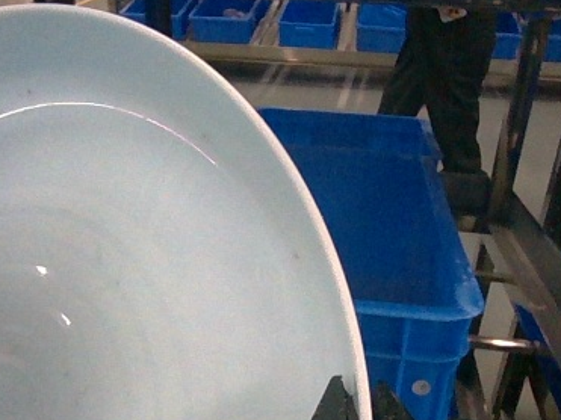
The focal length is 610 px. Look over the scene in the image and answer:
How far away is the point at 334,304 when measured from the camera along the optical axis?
9.0cm

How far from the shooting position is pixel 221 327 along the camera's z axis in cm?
11.6

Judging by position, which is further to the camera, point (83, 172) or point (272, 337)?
point (83, 172)

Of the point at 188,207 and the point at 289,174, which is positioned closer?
the point at 289,174

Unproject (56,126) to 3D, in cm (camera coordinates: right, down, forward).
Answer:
(-5.0, -1.9, 14.0)

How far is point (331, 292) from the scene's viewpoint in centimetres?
9.1

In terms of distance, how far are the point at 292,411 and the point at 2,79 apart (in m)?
0.098

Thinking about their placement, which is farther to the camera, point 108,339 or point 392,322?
point 392,322

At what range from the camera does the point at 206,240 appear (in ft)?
0.393

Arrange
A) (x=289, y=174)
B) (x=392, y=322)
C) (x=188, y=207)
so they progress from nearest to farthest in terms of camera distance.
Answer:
(x=289, y=174)
(x=188, y=207)
(x=392, y=322)

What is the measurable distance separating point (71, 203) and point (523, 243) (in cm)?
95.1

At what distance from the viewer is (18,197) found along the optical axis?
143 mm

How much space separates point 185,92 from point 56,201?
0.151 ft

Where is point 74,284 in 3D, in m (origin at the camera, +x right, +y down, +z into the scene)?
(-0.045, 0.017, 0.133)

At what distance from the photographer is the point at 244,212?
11.5cm

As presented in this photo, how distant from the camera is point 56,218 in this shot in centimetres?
13.8

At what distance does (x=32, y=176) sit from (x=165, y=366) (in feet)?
0.184

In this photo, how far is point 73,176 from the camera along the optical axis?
0.137 meters

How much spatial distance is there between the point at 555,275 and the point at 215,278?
0.796 m

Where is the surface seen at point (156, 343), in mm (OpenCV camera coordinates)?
(-25, 27, 122)

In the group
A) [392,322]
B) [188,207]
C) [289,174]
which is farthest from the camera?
[392,322]

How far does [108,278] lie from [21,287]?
24mm

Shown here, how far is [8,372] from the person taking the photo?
0.443 ft
